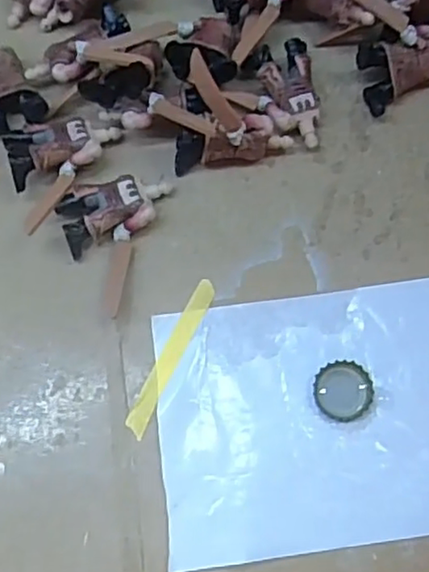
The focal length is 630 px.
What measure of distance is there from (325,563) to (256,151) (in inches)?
8.04

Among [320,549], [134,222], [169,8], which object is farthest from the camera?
[169,8]

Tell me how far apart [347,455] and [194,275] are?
0.382ft

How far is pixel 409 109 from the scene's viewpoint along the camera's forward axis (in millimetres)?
347

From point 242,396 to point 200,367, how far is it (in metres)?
0.025

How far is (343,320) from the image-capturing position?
0.313 m

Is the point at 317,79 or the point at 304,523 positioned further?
the point at 317,79

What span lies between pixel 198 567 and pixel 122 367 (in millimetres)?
99

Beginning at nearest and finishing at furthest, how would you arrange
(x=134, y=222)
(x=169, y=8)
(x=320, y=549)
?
(x=320, y=549), (x=134, y=222), (x=169, y=8)

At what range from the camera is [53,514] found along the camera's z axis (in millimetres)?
297

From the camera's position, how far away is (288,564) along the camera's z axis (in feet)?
0.938

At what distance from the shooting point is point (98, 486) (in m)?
0.298

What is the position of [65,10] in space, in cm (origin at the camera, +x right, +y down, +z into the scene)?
(-8.3, -15.4, 35.9)

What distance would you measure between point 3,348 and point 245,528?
0.147 metres

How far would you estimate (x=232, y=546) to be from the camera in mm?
286

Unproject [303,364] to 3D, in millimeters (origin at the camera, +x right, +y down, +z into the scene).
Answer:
(44, 39, 310)

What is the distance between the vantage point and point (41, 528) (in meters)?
0.296

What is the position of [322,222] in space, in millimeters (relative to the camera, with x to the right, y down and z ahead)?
(57, -33, 331)

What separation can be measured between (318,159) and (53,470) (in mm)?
209

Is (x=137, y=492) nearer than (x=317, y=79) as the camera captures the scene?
Yes

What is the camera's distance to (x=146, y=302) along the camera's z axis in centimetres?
32.1

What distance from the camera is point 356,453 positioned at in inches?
11.66

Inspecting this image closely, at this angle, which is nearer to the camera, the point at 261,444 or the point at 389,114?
the point at 261,444
